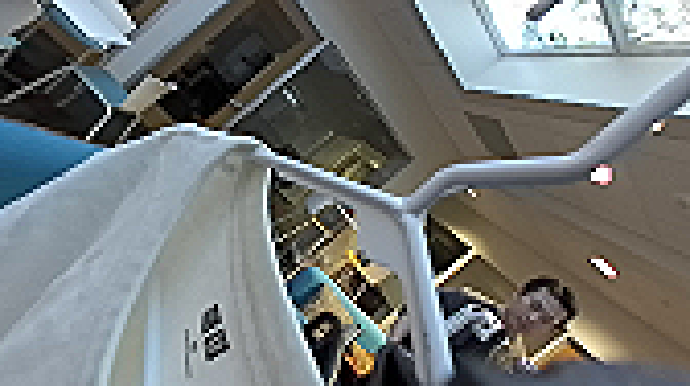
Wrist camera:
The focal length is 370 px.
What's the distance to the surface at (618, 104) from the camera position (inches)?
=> 92 in
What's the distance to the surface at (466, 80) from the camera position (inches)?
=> 136 in
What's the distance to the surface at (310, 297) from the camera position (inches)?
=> 87 in
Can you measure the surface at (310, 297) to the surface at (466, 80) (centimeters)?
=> 252 cm
